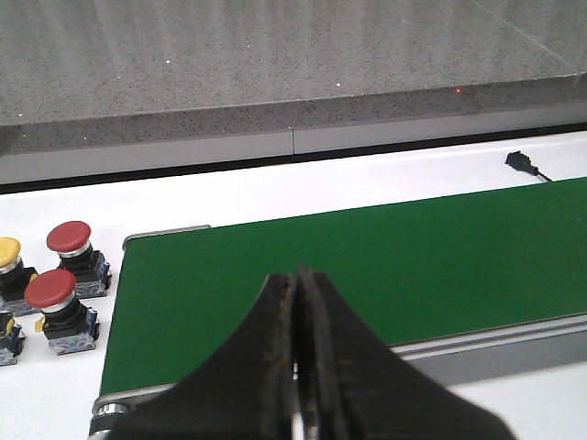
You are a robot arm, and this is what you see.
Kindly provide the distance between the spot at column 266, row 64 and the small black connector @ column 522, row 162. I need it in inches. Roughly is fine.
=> 14 inches
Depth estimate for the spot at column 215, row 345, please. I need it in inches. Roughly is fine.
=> 13 inches
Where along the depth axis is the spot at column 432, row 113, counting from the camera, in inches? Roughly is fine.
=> 23 inches
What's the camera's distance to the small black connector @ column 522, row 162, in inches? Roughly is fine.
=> 23 inches
